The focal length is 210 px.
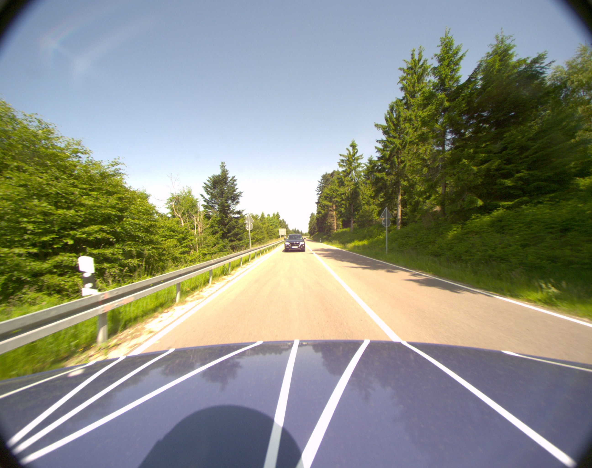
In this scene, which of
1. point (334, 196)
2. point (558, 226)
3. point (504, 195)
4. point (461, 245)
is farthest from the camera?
point (334, 196)

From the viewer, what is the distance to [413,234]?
1699 cm

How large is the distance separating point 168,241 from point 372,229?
28.5 metres

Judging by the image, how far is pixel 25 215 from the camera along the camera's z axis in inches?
234

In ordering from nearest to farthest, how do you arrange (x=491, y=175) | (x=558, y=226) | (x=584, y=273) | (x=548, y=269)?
(x=584, y=273) < (x=548, y=269) < (x=558, y=226) < (x=491, y=175)

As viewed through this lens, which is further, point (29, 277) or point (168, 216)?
point (168, 216)

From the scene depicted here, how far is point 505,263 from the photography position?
8.14m

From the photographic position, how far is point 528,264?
23.7 ft

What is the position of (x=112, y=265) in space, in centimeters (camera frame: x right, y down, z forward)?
(-737, 117, 831)

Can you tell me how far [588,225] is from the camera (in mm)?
6925

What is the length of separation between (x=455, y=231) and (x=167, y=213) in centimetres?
2831

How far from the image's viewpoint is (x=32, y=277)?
17.6 ft

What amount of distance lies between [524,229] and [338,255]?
10264mm

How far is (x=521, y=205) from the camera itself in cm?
1137

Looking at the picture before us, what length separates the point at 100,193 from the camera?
729 cm

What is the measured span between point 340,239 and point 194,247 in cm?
2760

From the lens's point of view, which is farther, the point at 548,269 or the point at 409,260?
the point at 409,260

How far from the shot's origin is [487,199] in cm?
1305

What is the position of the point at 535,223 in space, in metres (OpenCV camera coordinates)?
(10.09, -0.53, 8.82)

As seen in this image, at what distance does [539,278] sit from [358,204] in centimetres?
3315

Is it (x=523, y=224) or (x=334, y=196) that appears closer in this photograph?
(x=523, y=224)

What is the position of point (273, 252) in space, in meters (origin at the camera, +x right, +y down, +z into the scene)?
(-2.37, 1.61, 20.39)

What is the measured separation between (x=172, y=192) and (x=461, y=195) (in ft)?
79.3
